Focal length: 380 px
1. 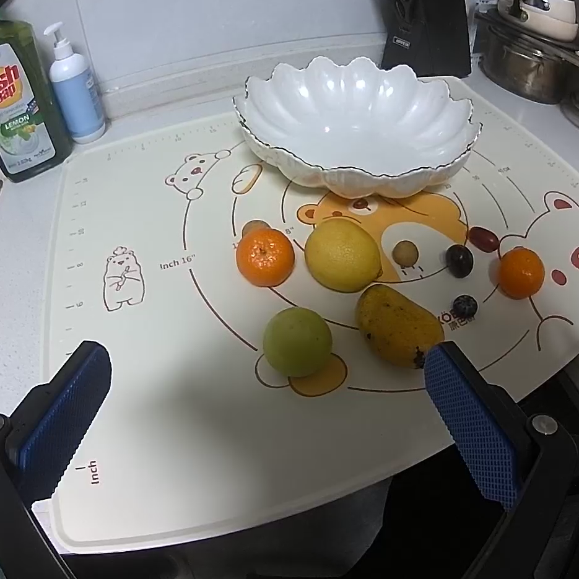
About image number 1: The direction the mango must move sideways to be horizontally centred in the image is left.
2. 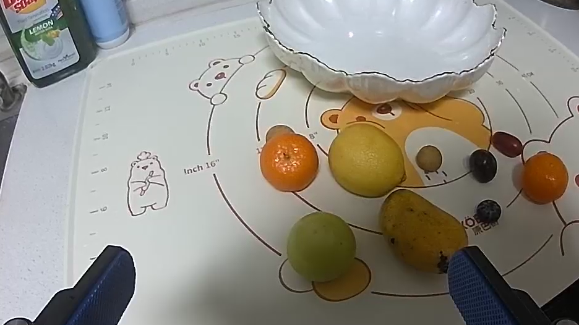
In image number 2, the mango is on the right.
